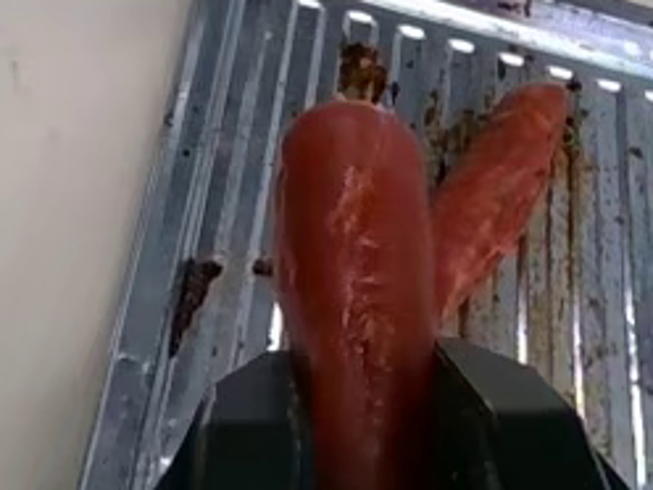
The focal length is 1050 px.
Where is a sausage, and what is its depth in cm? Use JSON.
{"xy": [493, 188], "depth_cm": 19.6}
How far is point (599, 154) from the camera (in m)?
0.228
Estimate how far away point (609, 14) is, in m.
0.242
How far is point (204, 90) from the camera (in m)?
0.206
